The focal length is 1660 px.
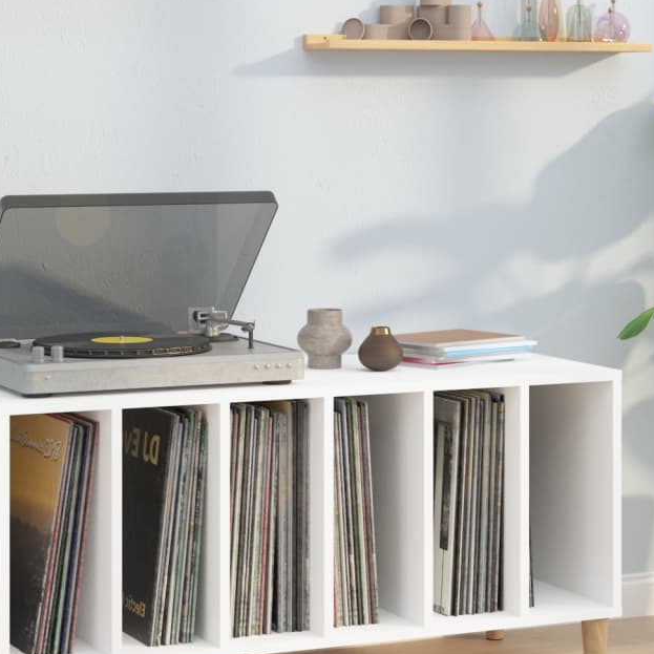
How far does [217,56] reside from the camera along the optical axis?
3610 mm

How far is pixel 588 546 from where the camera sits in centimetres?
354

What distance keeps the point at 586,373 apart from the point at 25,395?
3.83 ft

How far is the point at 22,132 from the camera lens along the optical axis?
3.46 metres

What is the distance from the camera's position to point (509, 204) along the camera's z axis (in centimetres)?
392

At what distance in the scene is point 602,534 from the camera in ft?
11.5

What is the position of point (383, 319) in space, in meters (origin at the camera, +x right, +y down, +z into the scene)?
(0.13, -0.02, 3.82)

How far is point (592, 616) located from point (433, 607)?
13.2 inches

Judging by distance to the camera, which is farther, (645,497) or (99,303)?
(645,497)

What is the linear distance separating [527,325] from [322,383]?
864 mm

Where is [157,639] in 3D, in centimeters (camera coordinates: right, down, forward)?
(-32, 60, 317)

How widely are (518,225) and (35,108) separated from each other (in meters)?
1.18

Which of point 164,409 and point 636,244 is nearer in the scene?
point 164,409

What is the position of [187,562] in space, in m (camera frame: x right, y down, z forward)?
(-0.27, 0.45, 3.20)

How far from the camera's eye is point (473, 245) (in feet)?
12.8

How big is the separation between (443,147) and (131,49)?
0.77 m

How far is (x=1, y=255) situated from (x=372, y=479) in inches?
35.3

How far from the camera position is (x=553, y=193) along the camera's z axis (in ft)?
13.0

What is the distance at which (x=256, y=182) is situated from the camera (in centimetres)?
366

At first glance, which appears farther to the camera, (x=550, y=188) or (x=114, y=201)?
(x=550, y=188)

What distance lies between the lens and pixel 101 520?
3.10m
